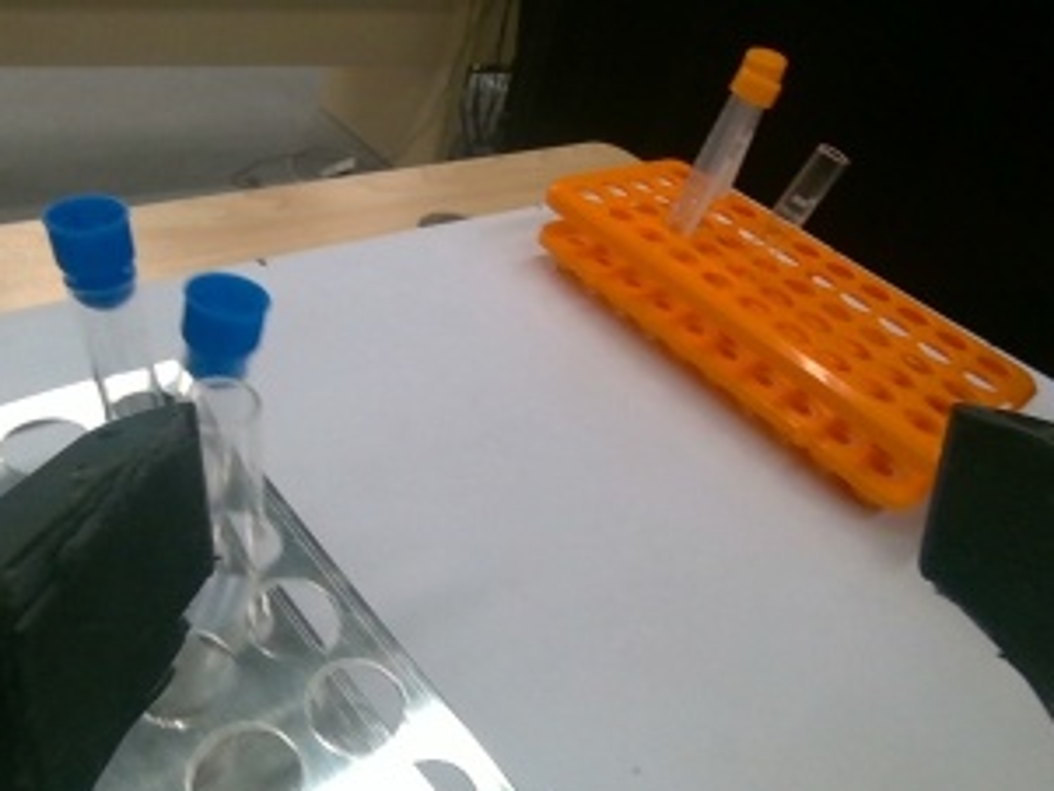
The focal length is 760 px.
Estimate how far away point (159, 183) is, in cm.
169.6
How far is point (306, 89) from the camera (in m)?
2.249
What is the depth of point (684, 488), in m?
0.324
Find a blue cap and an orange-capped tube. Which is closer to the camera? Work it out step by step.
Blue cap: at (85, 218), depth ~ 14.7 cm
Orange-capped tube: at (761, 68), depth ~ 38.1 cm
Compare the depths: 14.7 < 38.1
Answer: blue cap
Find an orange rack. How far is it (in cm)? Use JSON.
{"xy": [828, 355], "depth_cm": 34.1}
